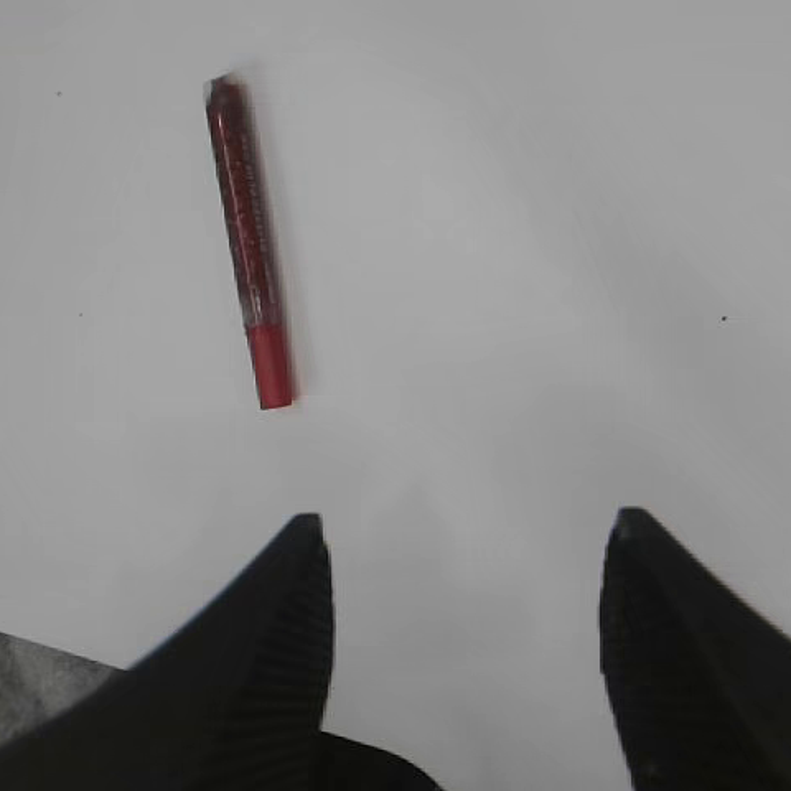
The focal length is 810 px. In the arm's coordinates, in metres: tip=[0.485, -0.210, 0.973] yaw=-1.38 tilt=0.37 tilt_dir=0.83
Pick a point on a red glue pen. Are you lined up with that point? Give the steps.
Red glue pen: pixel (251, 239)
Going straight down, the gripper lands at: (566, 368)
Error right in the picture ~ -0.121 m
Error up in the picture ~ 0.048 m
Picture right, in the arm's axes = (cos(yaw), sin(yaw)) = (cos(-1.38), sin(-1.38)) = (0.190, -0.982)
Picture up, in the arm's axes = (-sin(yaw), cos(yaw)) = (0.982, 0.190)
Move = error right * picture right + error up * picture up = -0.121 * (0.190, -0.982) + 0.048 * (0.982, 0.190) = (0.024, 0.128) m
Target = tip + move = (0.485, -0.210) + (0.024, 0.128) = (0.509, -0.082) m
Distance to move = sqrt(0.024**2 + 0.128**2) = 0.130 m
Lined up (within 0.02 m)? 0.130 >= 0.02, so no
